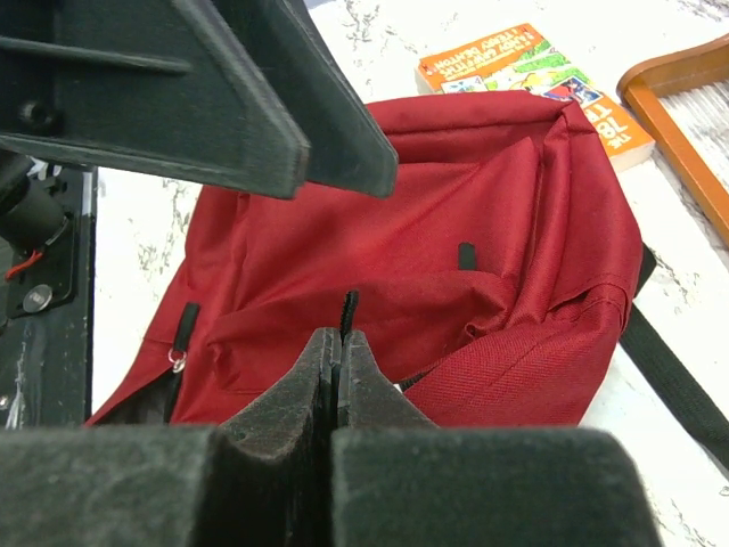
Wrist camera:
So how far away from us is the spot at (x=67, y=114) in this picture?
I'd say 123 mm.
So how far away from us is the spot at (x=157, y=84) in this picture?
I'd say 110 mm.
So how far away from us is the spot at (x=616, y=245) in this picture?
I'd say 247 mm.
So how far away from us is the spot at (x=127, y=261) in this picture?
I'd say 484 mm.
So how far away from us is the spot at (x=551, y=407) in this picture?
I'd say 226 mm.
So how far away from us is the spot at (x=308, y=252) in this picture?
I'd say 365 mm.
Looking at this photo, what's the depth of the spot at (x=455, y=89)?
That's 468 mm.
Checking: how far is the spot at (x=455, y=89) from the spot at (x=551, y=407)?
roughly 338 mm
